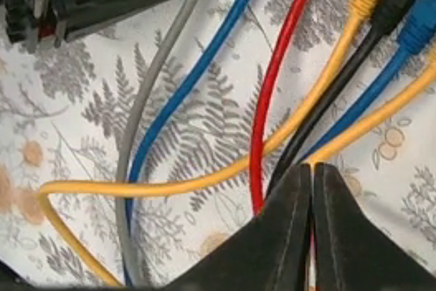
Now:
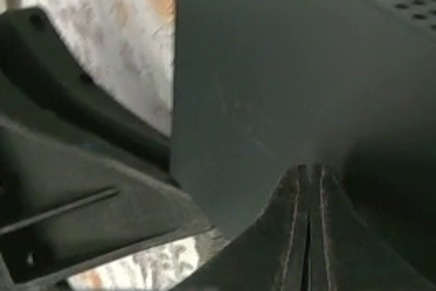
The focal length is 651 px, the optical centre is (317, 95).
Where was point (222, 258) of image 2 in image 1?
on the gripper
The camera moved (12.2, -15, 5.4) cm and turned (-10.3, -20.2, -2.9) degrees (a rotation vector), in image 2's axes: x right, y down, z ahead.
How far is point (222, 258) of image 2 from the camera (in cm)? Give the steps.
In image 1: it moves with the camera, so can't triangulate
Depth ≈ 9.1 cm
